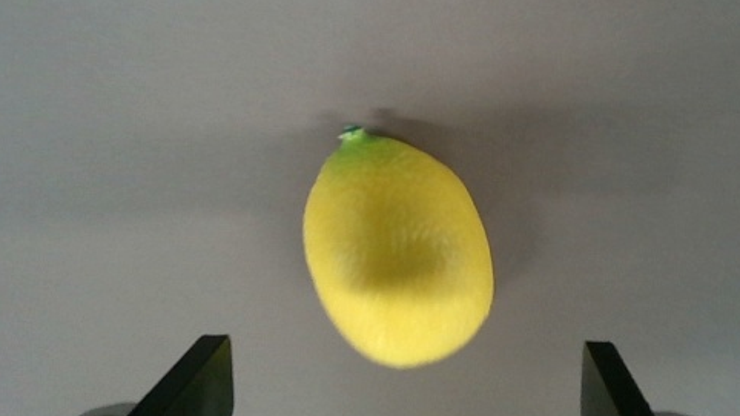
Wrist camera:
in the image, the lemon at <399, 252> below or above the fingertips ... above
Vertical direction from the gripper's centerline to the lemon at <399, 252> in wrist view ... up
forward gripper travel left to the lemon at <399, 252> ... 3.6 centimetres
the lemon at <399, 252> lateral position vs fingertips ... left by 0.5 centimetres
